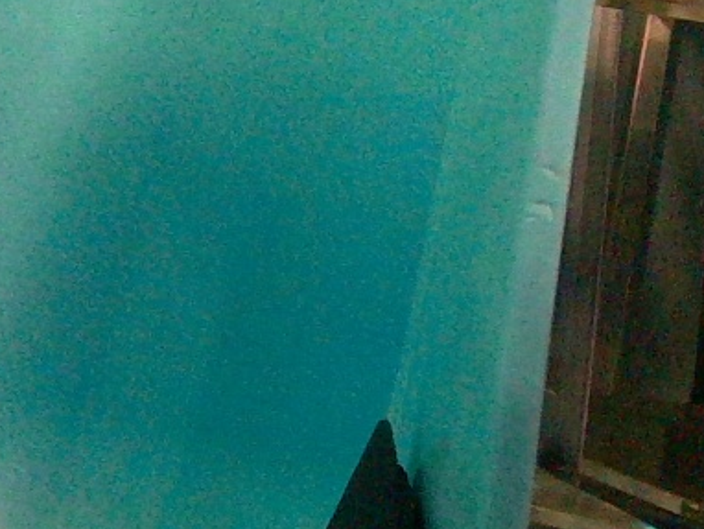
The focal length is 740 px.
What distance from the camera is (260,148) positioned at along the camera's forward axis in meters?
0.174

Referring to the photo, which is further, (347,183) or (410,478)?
(347,183)

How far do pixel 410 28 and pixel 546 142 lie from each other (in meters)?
0.116

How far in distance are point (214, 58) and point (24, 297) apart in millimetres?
71

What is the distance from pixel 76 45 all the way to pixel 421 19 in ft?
0.273

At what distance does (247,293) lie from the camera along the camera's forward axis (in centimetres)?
16.8

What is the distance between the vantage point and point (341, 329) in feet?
0.543

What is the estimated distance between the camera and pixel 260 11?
17.8 centimetres

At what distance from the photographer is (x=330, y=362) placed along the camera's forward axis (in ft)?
0.538

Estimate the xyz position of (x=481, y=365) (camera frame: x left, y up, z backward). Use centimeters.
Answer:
(-1.3, -1.0, -7.5)

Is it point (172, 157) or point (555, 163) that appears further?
point (172, 157)

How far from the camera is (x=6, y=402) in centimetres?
16.2

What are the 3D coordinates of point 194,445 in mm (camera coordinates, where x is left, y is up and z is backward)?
(34, -39, -160)

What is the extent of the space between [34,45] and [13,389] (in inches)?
3.27

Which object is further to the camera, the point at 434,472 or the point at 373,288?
the point at 373,288

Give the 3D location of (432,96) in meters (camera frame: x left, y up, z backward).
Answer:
(-0.019, 0.039, -0.174)

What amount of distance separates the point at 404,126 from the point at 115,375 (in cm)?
8.7

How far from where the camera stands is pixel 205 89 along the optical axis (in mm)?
176

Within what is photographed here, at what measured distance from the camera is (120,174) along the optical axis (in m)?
0.173

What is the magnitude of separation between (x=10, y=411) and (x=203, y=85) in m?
0.087

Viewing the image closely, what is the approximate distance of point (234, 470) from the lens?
159mm
